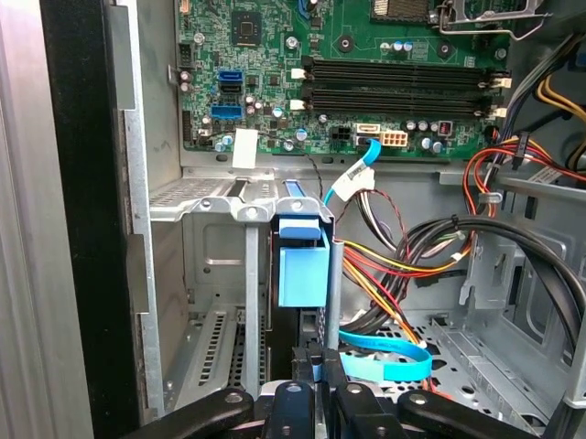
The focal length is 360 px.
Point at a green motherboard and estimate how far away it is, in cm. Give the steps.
Position in the image: (363, 57)
Opposite edges: (181, 79), (491, 79)
Span in the image = 491 - 181 = 310 px
True span ~ 22.5 cm
Depth = focal length * true span / span in the image = 360 * 22.5 / 310 = 26.1 cm
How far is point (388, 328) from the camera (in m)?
0.292
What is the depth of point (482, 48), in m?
0.267
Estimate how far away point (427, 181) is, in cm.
30.4
